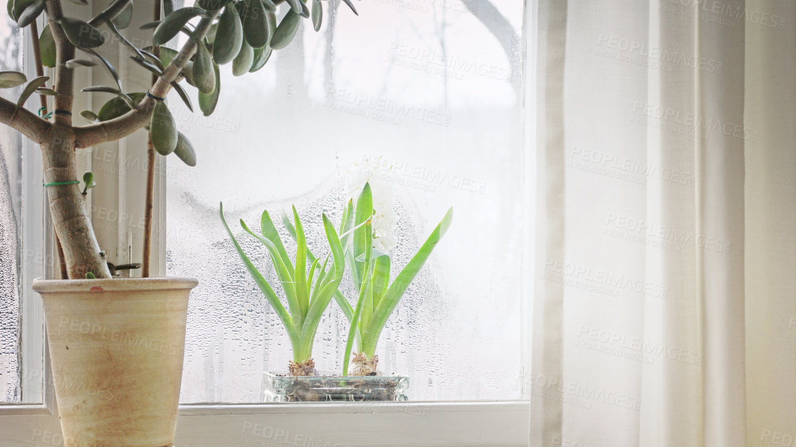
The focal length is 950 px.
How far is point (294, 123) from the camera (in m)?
1.09
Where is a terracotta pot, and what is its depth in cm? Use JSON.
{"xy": [116, 370], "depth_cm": 87.6}
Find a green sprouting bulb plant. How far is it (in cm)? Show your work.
Location: (375, 281)
Opposite edges: (360, 373), (369, 185)
Span in the image = sqrt((369 - 360)**2 + (373 - 185)**2) = 188 px
True span ~ 21.0 cm
Depth = focal length * true span / span in the image = 950 * 21.0 / 188 = 106.1 cm
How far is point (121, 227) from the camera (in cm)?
103.0
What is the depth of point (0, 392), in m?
1.04
